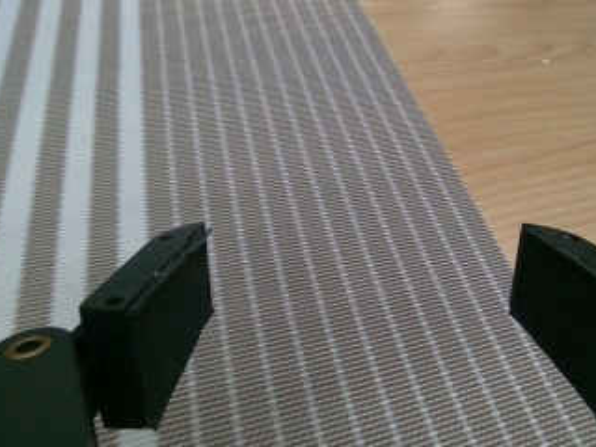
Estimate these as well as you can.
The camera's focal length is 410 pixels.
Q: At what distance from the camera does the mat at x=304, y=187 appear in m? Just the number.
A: 0.192
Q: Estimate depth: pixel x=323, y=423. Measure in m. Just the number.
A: 0.135
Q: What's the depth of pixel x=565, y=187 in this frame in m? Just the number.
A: 0.207
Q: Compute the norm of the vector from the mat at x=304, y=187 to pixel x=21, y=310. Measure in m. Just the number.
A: 0.120
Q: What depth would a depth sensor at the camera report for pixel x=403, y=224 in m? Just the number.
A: 0.184
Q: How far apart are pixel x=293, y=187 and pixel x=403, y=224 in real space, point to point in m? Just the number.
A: 0.054
